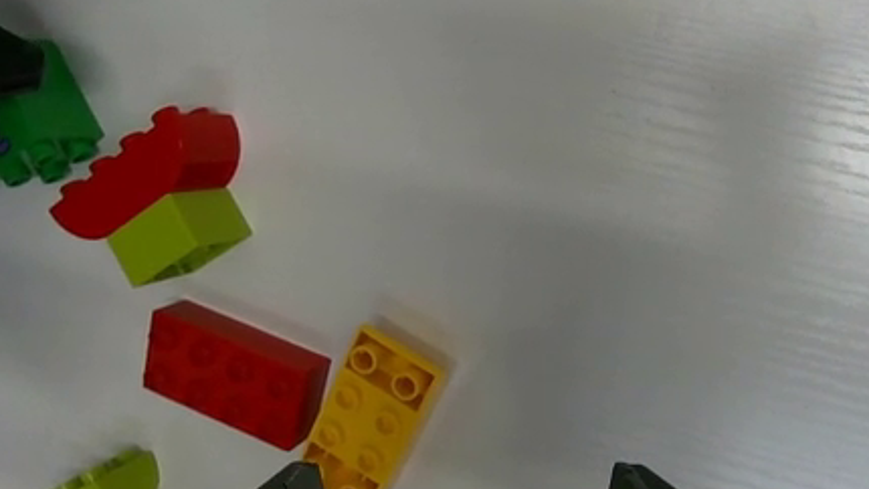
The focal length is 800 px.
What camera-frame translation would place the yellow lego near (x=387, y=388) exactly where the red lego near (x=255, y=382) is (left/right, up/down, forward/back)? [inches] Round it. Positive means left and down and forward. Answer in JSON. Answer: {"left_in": 2, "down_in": 0, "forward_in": 1}
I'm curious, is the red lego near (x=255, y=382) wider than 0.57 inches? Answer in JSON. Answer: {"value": true}
